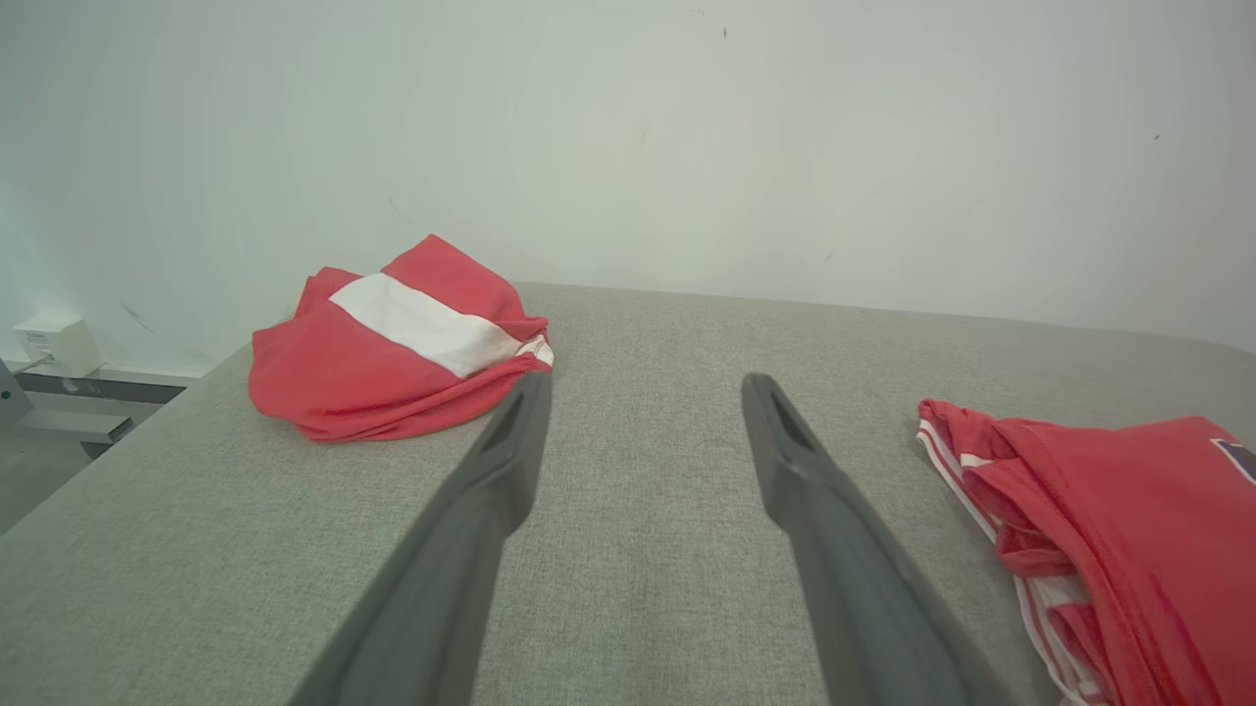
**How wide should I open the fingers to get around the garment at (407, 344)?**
0.174m

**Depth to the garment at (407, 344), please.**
0.285m

